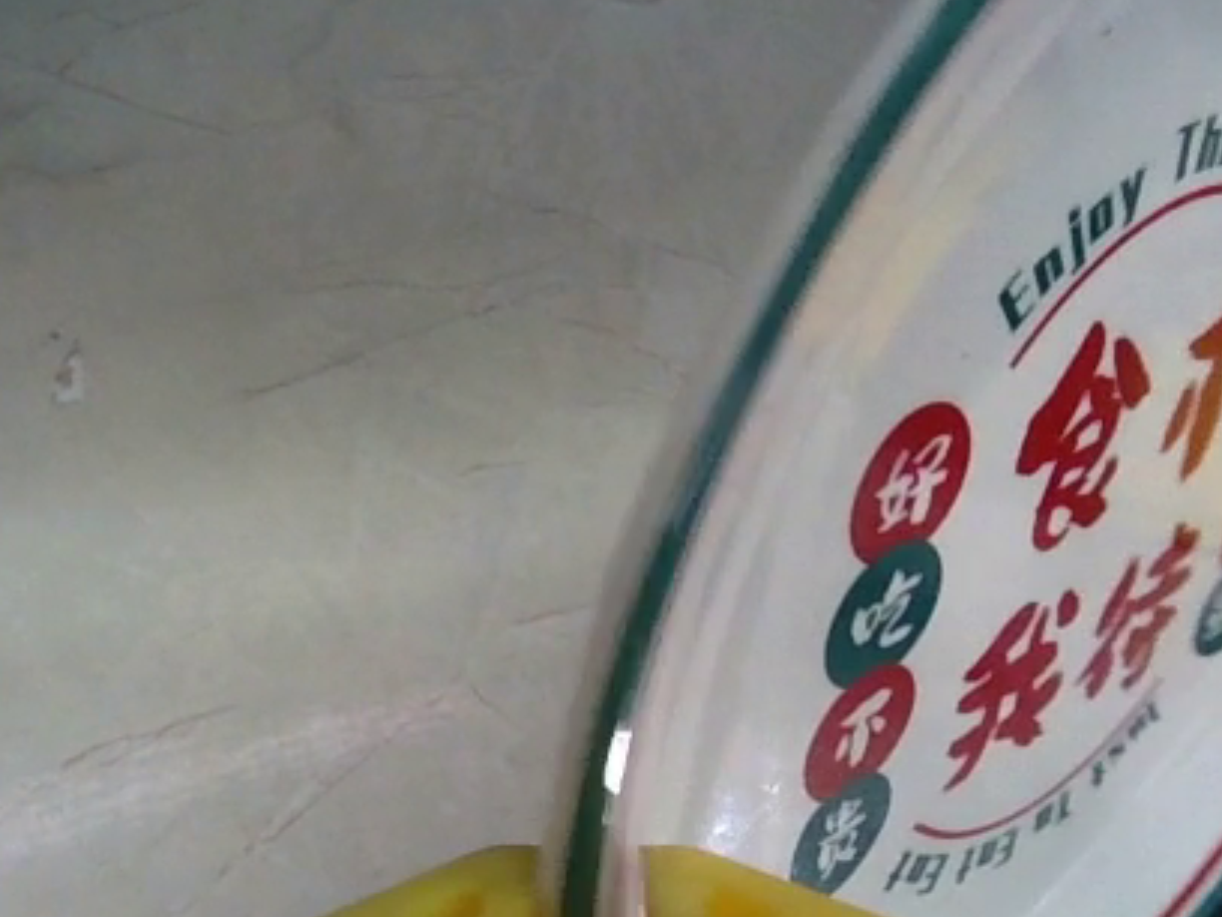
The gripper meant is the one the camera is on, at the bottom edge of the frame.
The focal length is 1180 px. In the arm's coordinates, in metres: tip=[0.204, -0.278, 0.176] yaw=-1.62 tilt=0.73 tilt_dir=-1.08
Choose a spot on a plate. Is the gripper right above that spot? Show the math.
Plate: pixel (983, 633)
Where the gripper would land: (76, 590)
Gap right in the picture ≈ 0.059 m
Gap up in the picture ≈ 0.012 m, ignoring height (the point only appears below the landing spot because of the viewpoint)
Picture right, in the arm's axes = (cos(yaw), sin(yaw)) = (cos(-1.62), sin(-1.62)) = (-0.049, -0.999)
Picture up, in the arm's axes = (-sin(yaw), cos(yaw)) = (0.999, -0.049)
Move = gap right × picture right + gap up × picture up = 0.059 × (-0.049, -0.999) + 0.012 × (0.999, -0.049) = (0.009, -0.060) m
Target = tip + move = (0.204, -0.278) + (0.009, -0.060) = (0.213, -0.338) m
Distance to move = √(0.009² + (-0.060)²) = 0.061 m
Lined up (within 0.02 m)? 0.061 ≥ 0.02, so no
